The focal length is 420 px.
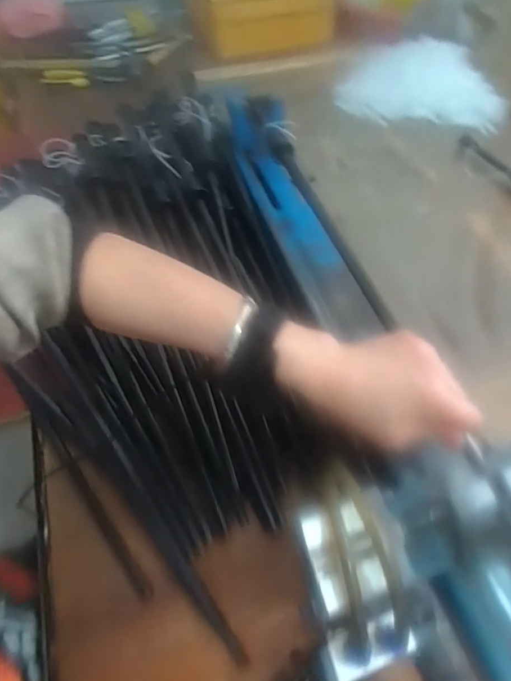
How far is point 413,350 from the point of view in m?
0.29

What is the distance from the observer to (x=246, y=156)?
58.0cm

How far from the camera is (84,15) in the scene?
87.3 cm

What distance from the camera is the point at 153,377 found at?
15.82 inches

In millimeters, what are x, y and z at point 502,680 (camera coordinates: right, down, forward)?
(174, 240, 264)

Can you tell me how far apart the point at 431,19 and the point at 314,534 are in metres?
1.17

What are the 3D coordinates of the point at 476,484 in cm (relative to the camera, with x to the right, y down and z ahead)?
(15.0, 9.7, 25.9)

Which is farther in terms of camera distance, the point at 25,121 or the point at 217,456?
the point at 25,121

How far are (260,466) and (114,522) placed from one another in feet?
0.46

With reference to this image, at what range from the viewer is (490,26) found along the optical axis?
849 millimetres

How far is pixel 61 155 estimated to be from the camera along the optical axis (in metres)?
0.60

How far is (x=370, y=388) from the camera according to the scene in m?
0.28

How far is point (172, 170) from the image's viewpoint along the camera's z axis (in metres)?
0.55

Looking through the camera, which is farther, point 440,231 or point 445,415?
point 440,231

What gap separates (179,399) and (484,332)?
15.48 inches

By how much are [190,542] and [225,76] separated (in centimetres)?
91.7

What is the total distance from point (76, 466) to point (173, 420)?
0.10m

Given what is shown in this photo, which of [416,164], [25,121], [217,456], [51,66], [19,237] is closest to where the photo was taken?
[19,237]

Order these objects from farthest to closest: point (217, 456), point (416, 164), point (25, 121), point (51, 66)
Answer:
point (25, 121) → point (51, 66) → point (416, 164) → point (217, 456)

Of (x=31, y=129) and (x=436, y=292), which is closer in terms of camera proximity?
(x=436, y=292)

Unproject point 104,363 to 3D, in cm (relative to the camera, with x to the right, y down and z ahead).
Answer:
(-13.3, 2.3, 40.3)

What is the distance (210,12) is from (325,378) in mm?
833

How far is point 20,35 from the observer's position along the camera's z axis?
95.5 centimetres
